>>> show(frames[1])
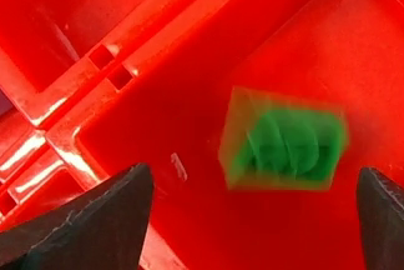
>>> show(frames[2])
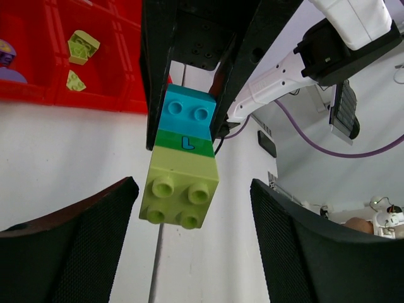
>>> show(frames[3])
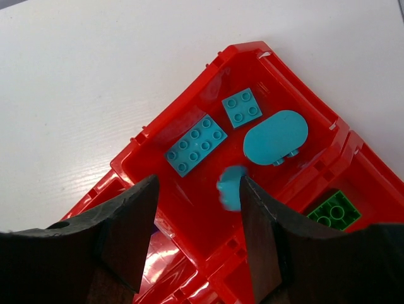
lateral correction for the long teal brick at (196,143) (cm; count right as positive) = -0.6
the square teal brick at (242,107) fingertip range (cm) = 12.2
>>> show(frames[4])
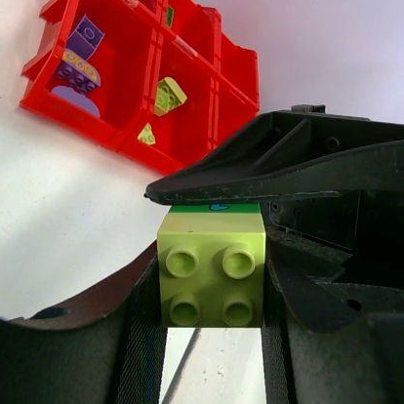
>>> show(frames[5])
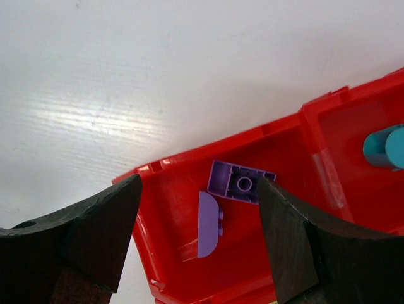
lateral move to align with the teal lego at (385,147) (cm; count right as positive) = 17.1
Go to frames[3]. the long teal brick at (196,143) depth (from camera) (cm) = 25.1
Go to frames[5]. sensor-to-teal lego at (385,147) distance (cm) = 22.9
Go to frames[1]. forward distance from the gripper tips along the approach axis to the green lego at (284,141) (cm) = 4.1
